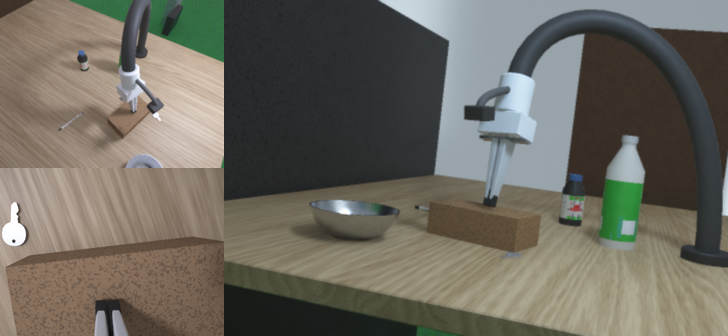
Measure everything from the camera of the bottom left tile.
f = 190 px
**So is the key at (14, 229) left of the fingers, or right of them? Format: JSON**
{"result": "left"}

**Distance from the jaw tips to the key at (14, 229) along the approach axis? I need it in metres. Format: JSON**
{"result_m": 0.073}

